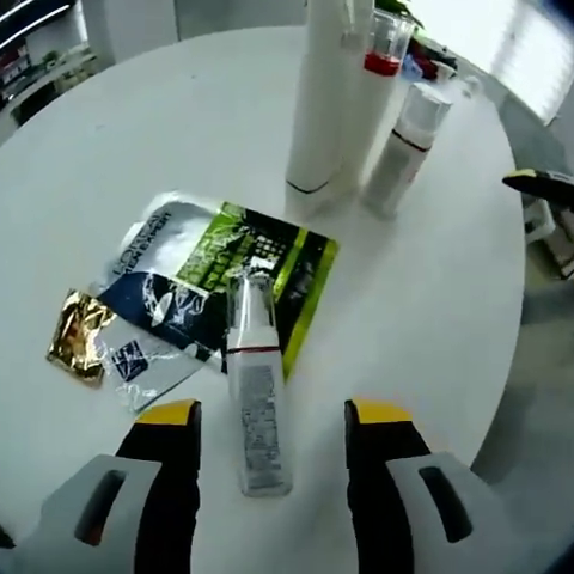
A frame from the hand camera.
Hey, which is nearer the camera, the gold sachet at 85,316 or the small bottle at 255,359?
Of the gold sachet at 85,316 and the small bottle at 255,359, the camera is closer to the small bottle.
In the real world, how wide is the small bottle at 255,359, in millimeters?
The width across the small bottle at 255,359 works out to 27 mm.
